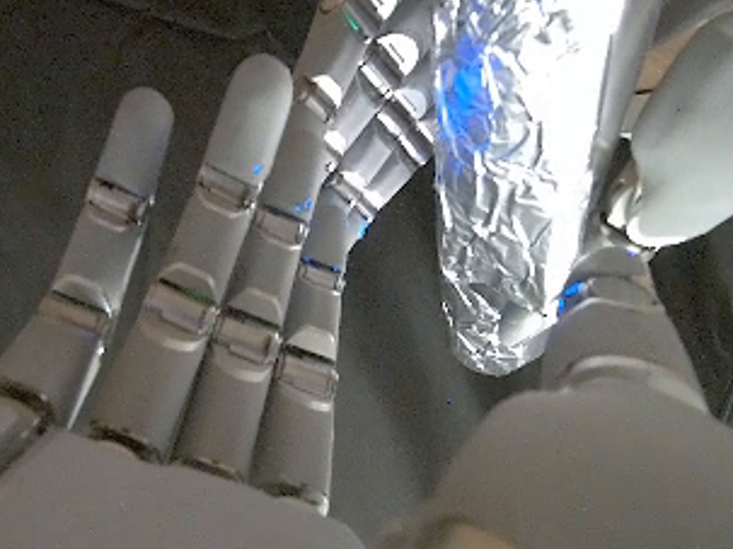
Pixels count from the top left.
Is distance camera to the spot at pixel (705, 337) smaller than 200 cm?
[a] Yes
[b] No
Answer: [a]
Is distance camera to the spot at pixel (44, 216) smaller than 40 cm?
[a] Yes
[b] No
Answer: [b]
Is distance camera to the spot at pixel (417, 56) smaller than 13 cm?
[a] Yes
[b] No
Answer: [b]
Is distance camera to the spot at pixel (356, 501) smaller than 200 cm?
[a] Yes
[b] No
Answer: [a]
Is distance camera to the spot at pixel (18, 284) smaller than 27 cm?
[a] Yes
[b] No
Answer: [b]
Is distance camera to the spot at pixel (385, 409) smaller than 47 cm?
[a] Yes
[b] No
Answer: [b]
